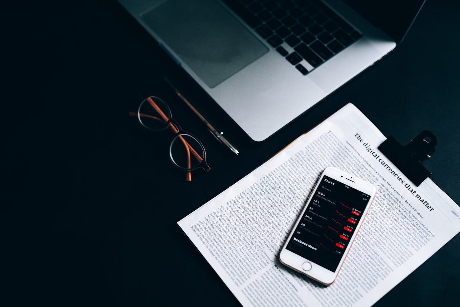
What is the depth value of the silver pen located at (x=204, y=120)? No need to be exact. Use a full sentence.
The estimated depth of the silver pen located at (x=204, y=120) from the camera is 79 cm.
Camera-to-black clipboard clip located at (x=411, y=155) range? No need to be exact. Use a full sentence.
The black clipboard clip located at (x=411, y=155) sits 77 cm from the camera.
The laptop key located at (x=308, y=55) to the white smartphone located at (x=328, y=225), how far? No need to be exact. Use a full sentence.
In the real scene, the laptop key located at (x=308, y=55) and the white smartphone located at (x=328, y=225) are separated by 24 cm, point to point.
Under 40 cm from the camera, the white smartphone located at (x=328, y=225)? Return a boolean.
false
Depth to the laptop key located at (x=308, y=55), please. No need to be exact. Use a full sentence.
From where the picture was taken, the laptop key located at (x=308, y=55) is about 80 cm away.
